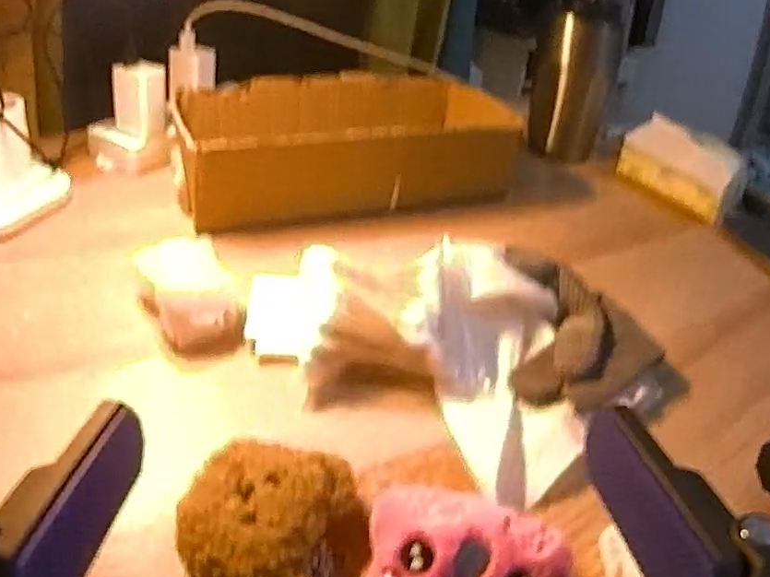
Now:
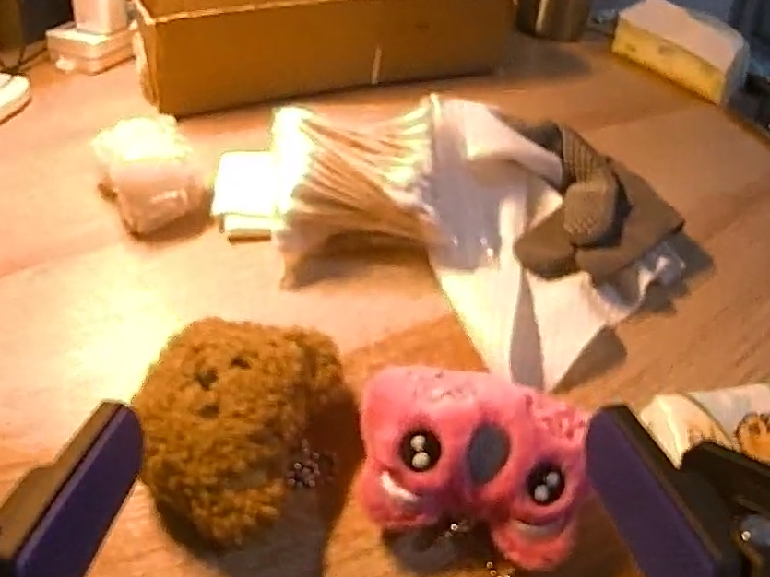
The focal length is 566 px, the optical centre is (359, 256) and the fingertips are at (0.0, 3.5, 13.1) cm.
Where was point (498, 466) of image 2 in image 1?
[479, 572]
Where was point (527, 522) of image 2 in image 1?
out of view
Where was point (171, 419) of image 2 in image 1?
[217, 524]
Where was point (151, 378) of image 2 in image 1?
[197, 487]
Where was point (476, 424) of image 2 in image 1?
[463, 538]
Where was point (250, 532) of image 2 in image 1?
out of view
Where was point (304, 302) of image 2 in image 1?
[323, 424]
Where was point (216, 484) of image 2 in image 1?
[252, 576]
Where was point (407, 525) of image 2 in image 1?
out of view
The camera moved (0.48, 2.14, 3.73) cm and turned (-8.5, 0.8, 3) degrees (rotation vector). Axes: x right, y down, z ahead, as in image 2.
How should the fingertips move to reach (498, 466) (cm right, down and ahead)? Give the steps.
In image 1: (479, 572)
Lens distortion: too large to triangulate
Depth ≈ 14.4 cm
Right of the camera ≈ 3.8 cm
Down from the camera ≈ 5.8 cm
Offset = (right, down, depth) - fingertips = (3.8, 5.8, 14.4) - (0.0, 3.5, 13.1) = (3.8, 2.3, 1.3) cm
If I closed now, would that point be between the fingertips? no
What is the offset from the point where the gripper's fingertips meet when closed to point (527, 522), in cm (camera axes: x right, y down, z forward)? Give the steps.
In image 1: out of view, so can't triangulate
Depth ≈ 13.8 cm
Right of the camera ≈ 4.6 cm
Down from the camera ≈ 7.3 cm
Offset = (right, down, depth) - fingertips = (4.6, 7.3, 13.8) - (0.0, 3.5, 13.1) = (4.6, 3.8, 0.7) cm
If I closed now, would that point be between the fingertips? no
